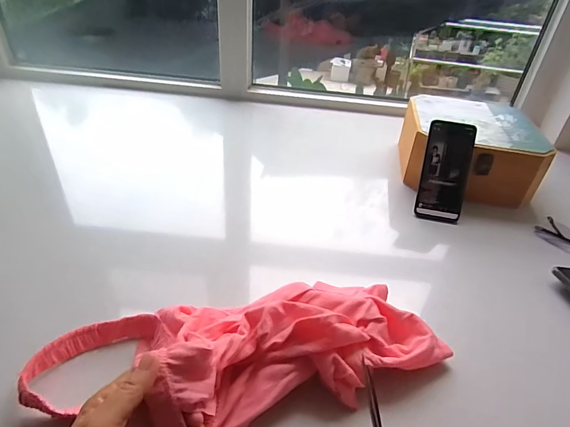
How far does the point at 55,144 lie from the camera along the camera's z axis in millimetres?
1333

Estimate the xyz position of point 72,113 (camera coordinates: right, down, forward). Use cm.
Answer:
(-69.8, -32.9, 128.5)

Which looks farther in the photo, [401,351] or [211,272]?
[211,272]

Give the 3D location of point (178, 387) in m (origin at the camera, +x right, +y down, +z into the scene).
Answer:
(-0.082, 0.134, 0.298)

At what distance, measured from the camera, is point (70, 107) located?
127.4 centimetres

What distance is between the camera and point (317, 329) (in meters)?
0.368

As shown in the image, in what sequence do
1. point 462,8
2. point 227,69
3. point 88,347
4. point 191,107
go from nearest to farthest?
point 88,347
point 227,69
point 191,107
point 462,8

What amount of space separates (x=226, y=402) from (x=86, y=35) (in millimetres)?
1413

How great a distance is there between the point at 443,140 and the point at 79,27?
131.5 centimetres

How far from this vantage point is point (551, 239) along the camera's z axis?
2.006 ft

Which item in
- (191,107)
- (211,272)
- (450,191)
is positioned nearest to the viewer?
(450,191)

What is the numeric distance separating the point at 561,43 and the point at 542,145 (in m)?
0.422

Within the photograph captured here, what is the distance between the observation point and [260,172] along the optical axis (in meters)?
1.784

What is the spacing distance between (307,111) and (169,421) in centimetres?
153.2

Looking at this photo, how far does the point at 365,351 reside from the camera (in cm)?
38.0

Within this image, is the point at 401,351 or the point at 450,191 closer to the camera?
the point at 401,351

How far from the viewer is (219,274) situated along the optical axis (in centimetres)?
143.3

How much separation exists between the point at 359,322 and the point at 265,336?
0.329ft

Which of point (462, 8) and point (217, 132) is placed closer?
point (217, 132)

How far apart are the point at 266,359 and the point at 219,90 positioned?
33.19 inches

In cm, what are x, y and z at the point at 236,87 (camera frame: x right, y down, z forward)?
(-12.8, -33.9, 102.8)

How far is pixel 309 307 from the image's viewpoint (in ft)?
1.259

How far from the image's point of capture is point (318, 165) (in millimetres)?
1822
